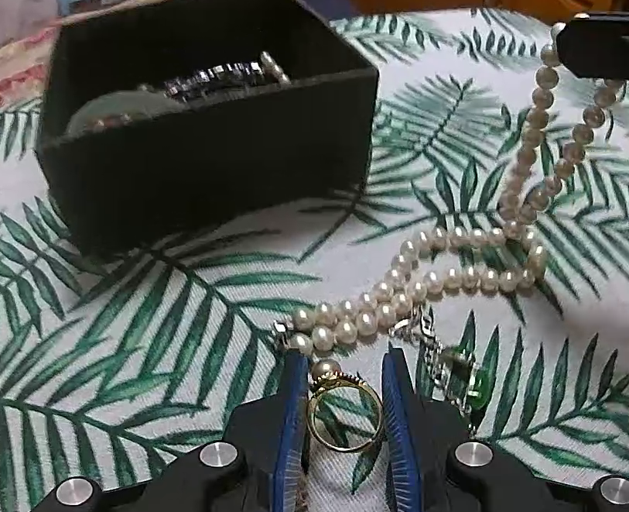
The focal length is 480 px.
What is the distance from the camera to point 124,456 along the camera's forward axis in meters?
0.129

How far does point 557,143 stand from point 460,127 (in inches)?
2.34

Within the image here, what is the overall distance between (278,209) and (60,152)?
0.093 metres

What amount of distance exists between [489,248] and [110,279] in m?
0.153

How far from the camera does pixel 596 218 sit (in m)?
0.204

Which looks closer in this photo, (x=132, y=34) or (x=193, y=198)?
(x=193, y=198)

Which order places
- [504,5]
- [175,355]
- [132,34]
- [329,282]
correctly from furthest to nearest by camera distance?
[504,5], [132,34], [329,282], [175,355]

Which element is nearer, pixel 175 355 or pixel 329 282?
pixel 175 355

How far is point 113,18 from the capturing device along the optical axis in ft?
0.716

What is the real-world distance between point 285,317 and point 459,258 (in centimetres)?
7.4

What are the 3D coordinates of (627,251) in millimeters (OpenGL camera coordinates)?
(147, 1, -189)

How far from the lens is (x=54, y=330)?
0.157 m

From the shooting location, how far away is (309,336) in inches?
6.24

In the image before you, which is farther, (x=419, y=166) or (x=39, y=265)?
(x=419, y=166)

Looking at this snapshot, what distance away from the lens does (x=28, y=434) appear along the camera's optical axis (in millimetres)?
129

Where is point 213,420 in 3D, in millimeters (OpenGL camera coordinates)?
(-31, -51, -139)

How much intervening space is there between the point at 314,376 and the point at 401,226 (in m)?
0.077

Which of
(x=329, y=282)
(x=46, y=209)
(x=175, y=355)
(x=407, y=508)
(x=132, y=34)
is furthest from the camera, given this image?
(x=132, y=34)

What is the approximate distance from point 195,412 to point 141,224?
7.7 cm

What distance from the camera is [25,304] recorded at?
0.163 metres

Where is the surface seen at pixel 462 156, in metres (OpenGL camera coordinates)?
(0.075, 0.050, -0.229)

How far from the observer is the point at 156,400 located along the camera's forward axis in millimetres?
142

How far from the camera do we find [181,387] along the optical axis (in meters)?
0.146
